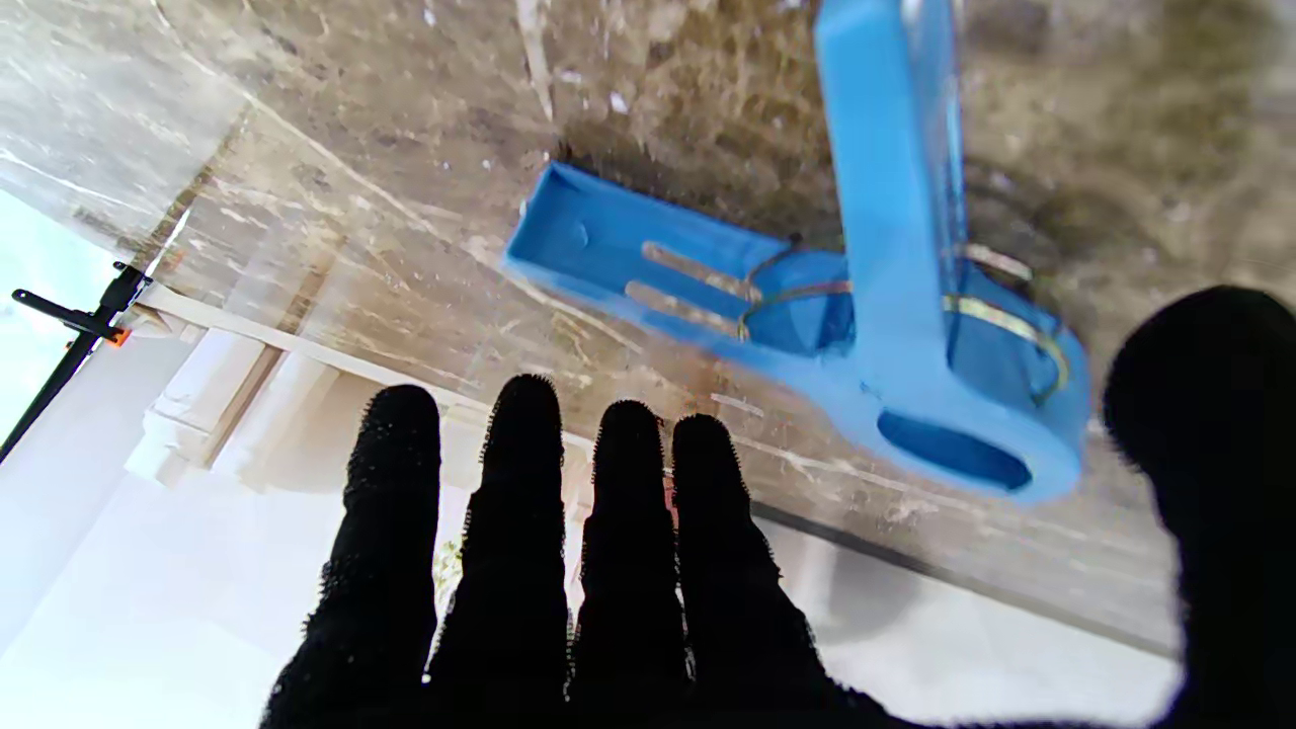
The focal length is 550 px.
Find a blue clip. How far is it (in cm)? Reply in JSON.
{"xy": [943, 371], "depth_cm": 10.3}
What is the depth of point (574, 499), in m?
0.549
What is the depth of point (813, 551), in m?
0.528
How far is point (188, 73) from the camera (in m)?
0.156
